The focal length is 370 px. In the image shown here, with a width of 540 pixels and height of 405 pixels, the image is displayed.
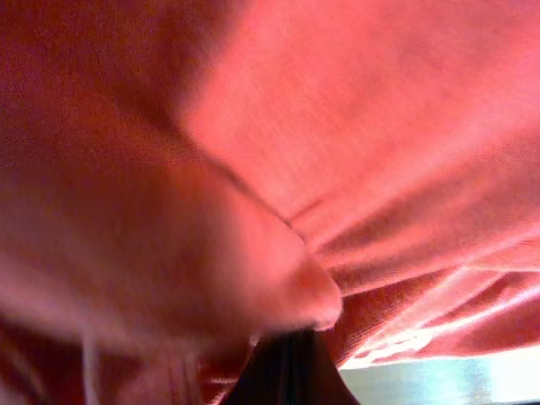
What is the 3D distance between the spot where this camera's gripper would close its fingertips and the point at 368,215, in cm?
3.7

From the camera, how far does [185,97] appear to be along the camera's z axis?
0.257 ft

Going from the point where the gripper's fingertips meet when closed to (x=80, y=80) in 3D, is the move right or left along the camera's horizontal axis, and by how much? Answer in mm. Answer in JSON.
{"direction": "left", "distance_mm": 44}

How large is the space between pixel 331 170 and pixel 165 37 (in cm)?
4.6

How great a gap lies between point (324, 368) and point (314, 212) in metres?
0.04

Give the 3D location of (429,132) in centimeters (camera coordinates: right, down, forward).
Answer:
(3.8, -1.7, 8.4)

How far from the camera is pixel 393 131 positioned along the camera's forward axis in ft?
0.28

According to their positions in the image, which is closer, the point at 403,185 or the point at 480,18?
the point at 480,18

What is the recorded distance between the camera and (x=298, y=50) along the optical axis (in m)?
0.07

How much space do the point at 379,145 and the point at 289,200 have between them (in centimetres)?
2.6

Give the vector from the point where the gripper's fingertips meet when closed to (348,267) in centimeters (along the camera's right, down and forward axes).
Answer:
(1.7, -1.5, 1.0)

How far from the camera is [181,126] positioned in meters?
0.08

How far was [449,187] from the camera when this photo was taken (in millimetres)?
94

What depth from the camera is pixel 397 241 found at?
3.98 inches

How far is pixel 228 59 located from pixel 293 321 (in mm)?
60

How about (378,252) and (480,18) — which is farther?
(378,252)

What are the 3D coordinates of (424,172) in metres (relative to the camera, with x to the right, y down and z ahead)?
(0.039, -0.008, 0.090)

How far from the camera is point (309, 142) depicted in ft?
0.28

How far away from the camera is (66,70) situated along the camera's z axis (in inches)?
3.01

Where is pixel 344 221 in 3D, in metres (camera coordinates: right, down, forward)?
(0.020, 0.005, 0.096)

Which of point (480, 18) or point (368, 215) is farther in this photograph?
point (368, 215)

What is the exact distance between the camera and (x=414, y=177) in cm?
9.1

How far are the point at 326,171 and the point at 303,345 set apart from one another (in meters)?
0.04

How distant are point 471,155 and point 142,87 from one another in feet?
0.26
